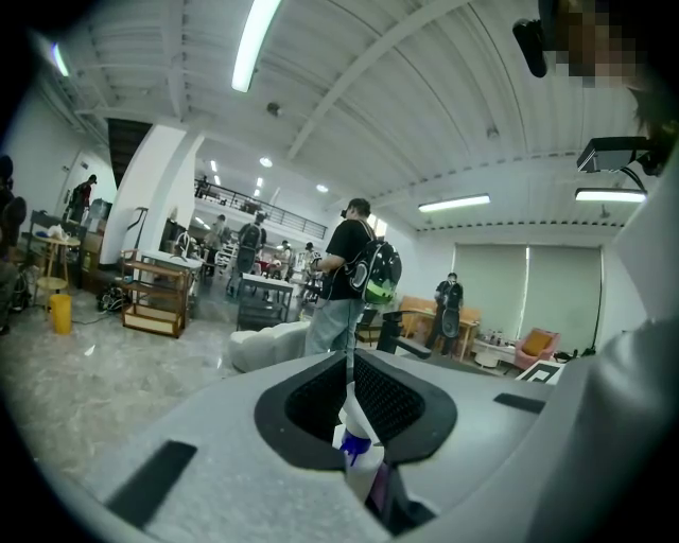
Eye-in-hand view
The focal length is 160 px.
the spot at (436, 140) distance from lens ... 149.0 centimetres
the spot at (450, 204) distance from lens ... 215.2 centimetres
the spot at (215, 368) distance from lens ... 104.8 centimetres
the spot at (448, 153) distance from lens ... 161.3 centimetres
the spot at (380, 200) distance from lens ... 316.6 centimetres
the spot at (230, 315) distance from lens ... 200.1 centimetres
